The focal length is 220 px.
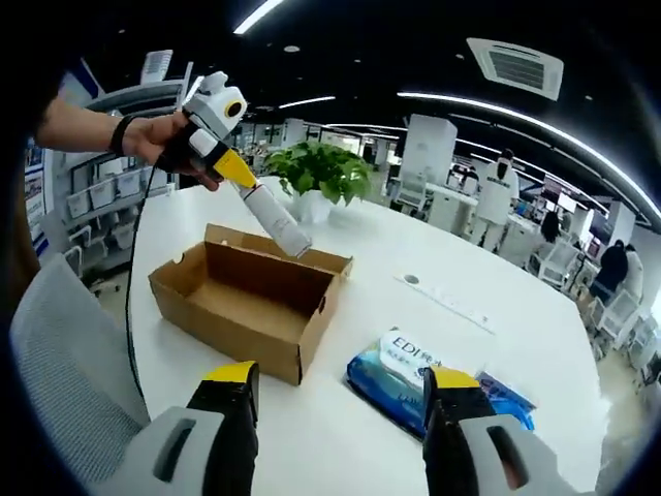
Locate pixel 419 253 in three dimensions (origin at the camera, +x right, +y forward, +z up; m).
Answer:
(0.256, 0.683, 0.043)

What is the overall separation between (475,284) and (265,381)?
589 mm

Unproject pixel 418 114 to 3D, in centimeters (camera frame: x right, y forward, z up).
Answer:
(204.0, 447.5, 404.3)

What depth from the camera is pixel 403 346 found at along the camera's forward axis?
0.256 metres

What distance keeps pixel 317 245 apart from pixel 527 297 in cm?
72.1

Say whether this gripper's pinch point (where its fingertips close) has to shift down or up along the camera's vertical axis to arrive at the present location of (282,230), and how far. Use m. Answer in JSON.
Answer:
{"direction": "up", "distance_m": 0.090}

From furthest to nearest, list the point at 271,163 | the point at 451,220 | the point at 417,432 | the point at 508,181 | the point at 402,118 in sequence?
1. the point at 402,118
2. the point at 451,220
3. the point at 508,181
4. the point at 271,163
5. the point at 417,432

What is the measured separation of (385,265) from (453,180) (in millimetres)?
5569

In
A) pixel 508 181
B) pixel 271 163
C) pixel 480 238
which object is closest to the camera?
pixel 271 163

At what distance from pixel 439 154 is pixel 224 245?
18.916 ft

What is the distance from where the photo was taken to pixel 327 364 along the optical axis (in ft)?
0.962

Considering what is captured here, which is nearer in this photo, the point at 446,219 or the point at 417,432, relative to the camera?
the point at 417,432

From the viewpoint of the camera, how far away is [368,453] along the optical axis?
18.0 cm

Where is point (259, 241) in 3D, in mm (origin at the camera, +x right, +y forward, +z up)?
(-206, 522, 65)

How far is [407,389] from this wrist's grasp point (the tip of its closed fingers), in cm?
13.0

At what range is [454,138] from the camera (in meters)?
4.643

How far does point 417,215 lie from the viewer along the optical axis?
3.349 m

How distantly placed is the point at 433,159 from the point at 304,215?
209.09 inches

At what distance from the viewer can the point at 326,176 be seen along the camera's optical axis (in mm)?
680

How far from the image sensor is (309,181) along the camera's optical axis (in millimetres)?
623

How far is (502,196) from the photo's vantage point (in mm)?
1949

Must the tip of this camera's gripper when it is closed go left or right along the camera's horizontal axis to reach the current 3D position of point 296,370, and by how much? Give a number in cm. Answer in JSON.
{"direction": "left", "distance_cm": 6.4}

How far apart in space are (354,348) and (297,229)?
0.699 feet

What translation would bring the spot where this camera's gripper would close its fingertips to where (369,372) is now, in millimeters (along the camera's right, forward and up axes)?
(22, 112, -71)

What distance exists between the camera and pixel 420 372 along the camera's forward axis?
0.217m

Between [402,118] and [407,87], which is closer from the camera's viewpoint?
[407,87]

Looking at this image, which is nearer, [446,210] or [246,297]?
[246,297]
